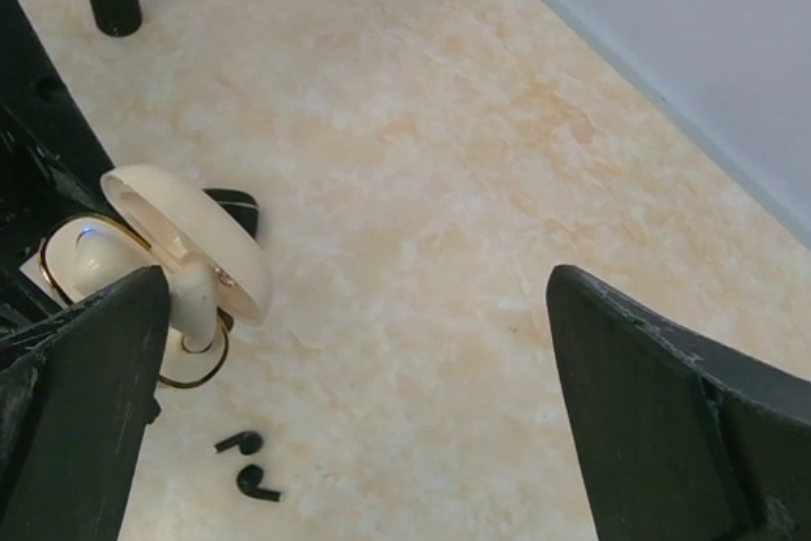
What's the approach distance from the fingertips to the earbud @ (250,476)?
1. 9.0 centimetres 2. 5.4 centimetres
2. 5.4 centimetres
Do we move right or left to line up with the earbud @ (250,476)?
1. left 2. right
1. left
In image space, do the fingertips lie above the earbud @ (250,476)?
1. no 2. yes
2. yes
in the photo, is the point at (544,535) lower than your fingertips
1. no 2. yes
2. yes
